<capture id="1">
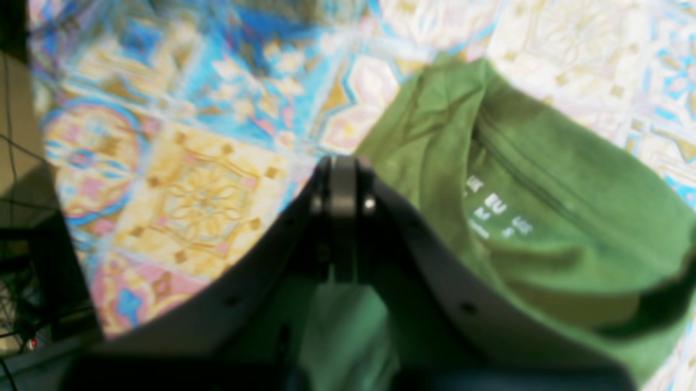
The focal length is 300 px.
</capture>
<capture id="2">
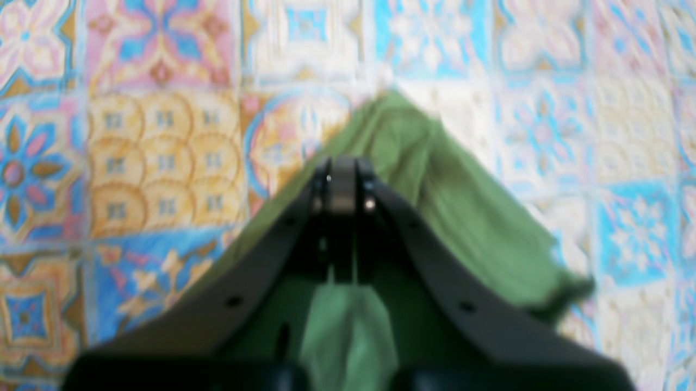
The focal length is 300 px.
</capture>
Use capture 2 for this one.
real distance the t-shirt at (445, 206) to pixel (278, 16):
6.7 inches
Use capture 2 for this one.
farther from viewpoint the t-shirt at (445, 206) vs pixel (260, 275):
the t-shirt at (445, 206)
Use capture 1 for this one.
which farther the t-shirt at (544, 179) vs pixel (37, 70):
pixel (37, 70)
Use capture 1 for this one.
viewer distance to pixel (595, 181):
6.7 inches
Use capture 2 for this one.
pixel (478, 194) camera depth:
8.2 inches
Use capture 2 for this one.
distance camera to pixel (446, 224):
7.8 inches
